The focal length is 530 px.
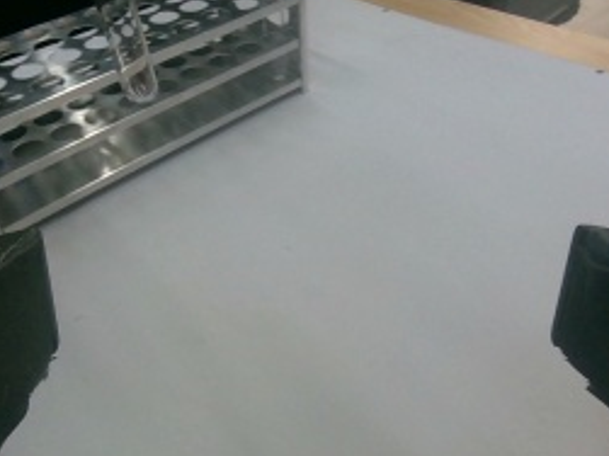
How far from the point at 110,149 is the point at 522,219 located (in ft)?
0.797

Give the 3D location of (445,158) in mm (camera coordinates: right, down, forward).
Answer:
(86, -43, 337)

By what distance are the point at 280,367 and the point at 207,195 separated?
13.1 centimetres

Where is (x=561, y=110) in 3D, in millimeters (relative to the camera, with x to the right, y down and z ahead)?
(172, -79, 371)

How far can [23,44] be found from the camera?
319mm

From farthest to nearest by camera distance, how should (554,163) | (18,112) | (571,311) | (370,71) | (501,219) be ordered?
(370,71) > (554,163) > (501,219) > (18,112) > (571,311)

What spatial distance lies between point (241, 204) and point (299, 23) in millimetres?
143

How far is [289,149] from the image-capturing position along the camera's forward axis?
351 millimetres

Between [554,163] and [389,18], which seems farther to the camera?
[389,18]

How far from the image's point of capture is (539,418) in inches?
8.24

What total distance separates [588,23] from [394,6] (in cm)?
186.6

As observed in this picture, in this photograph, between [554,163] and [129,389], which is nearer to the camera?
[129,389]

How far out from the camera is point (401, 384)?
8.74 inches

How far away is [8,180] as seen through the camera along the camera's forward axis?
27.4 centimetres

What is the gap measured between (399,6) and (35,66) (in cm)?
39.6

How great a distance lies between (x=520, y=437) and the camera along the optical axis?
0.668ft

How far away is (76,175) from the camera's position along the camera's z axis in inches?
12.22

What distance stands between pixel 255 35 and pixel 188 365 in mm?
234

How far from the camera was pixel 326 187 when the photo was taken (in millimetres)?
320

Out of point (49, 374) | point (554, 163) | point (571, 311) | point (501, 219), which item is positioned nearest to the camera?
point (571, 311)

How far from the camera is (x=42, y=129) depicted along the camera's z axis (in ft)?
0.980

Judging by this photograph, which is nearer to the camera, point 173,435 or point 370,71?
point 173,435

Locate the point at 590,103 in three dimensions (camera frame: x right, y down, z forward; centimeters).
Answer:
(19.4, -8.5, 37.6)
